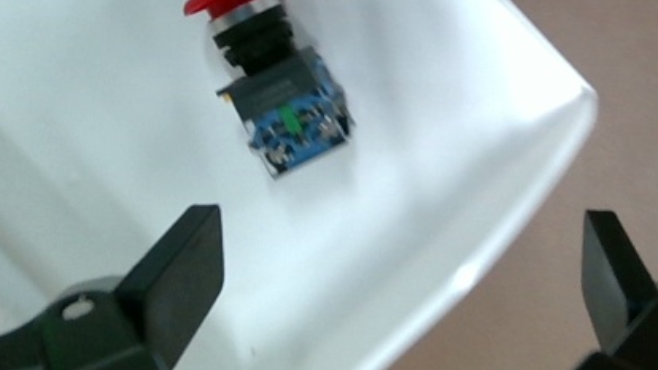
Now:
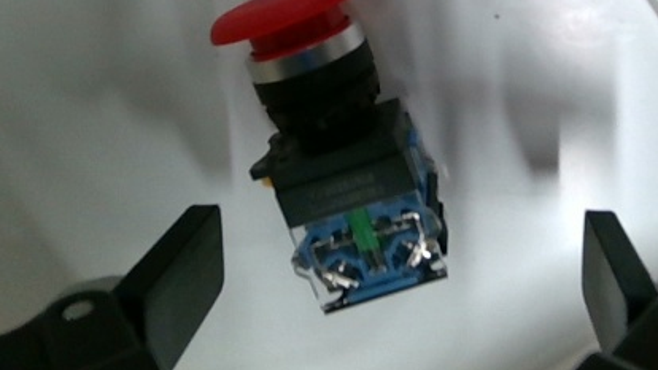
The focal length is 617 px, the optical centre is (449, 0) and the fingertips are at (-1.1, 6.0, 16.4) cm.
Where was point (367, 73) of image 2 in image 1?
[281, 21]
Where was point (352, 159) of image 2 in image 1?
[275, 73]
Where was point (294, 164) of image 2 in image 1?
[242, 82]
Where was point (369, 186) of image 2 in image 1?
[288, 88]
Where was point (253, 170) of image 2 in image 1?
[217, 91]
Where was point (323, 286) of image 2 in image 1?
[271, 164]
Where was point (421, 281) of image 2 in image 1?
[331, 147]
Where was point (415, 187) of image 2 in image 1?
[317, 86]
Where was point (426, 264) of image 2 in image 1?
[333, 138]
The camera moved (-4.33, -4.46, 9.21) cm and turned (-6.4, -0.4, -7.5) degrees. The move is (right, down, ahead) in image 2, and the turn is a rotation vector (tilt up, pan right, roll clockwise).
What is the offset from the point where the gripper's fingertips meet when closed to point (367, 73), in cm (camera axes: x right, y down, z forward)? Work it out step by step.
Match in image 1: (281, 21)
Lens distortion: small
With the camera's turn undone = (281, 21) rotated by (6.4, 0.4, 7.5) degrees = (288, -70)
Parallax in y = -70 - 73 = -143 px
Pixels from centre = -70 - 0 = -70 px
Depth = (focal length * move down - pixels from centre * move ahead) / parallax = (617 * (-4.46) - (-70) * 9.21) / (-143) = (-2751.82 - (-644.7)) / (-143) = -2107.12 / (-143) = 14.7 cm
Right of the camera = (x - centre x) * depth / focal length = (367 - 449) * 14.7 / 617 = -2.0 cm
Down from the camera = (y - centre y) * depth / focal length = (73 - 0) * 14.7 / 617 = 1.7 cm
Offset = (right, down, depth) - fingertips = (-2.0, 1.7, 14.7) - (-1.1, 6.0, 16.4) = (-0.9, -4.3, -1.7) cm
If I closed now, would that point be between the fingertips? no
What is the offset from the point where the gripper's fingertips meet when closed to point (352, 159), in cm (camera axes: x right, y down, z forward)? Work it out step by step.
Match in image 1: (275, 73)
Lens distortion: small
With the camera's turn undone = (275, 73) rotated by (6.4, 0.4, 7.5) degrees = (277, -19)
Parallax in y = -19 - 159 = -178 px
Pixels from centre = -19 - 0 = -19 px
Depth = (focal length * move down - pixels from centre * move ahead) / parallax = (617 * (-4.46) - (-19) * 9.21) / (-178) = (-2751.82 - (-174.99)) / (-178) = -2576.83 / (-178) = 14.5 cm
Right of the camera = (x - centre x) * depth / focal length = (352 - 449) * 14.5 / 617 = -2.3 cm
Down from the camera = (y - centre y) * depth / focal length = (159 - 0) * 14.5 / 617 = 3.7 cm
Offset = (right, down, depth) - fingertips = (-2.3, 3.7, 14.5) - (-1.1, 6.0, 16.4) = (-1.2, -2.3, -1.9) cm
If I closed now, would that point be between the fingertips? no
